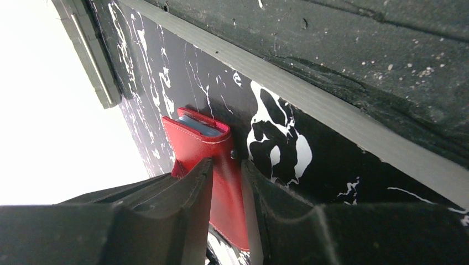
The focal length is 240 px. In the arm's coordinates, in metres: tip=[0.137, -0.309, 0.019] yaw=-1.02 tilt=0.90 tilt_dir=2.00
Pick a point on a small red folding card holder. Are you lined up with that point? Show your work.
Small red folding card holder: pixel (196, 146)
Going straight down, the gripper lands at: (226, 163)
Gap right in the picture ~ -0.023 m
Gap up in the picture ~ 0.001 m
Picture right, in the arm's axes = (cos(yaw), sin(yaw)) = (cos(-1.02), sin(-1.02)) = (0.523, -0.852)
Picture up, in the arm's axes = (-sin(yaw), cos(yaw)) = (0.852, 0.523)
Move = gap right * picture right + gap up * picture up = -0.023 * (0.523, -0.852) + 0.001 * (0.852, 0.523) = (-0.011, 0.020) m
Goal = tip + move = (0.137, -0.309) + (-0.011, 0.020) = (0.126, -0.289) m
Distance to move = sqrt((-0.011)**2 + 0.020**2) = 0.023 m
Lined up (within 0.02 m)? 0.023 >= 0.02, so no
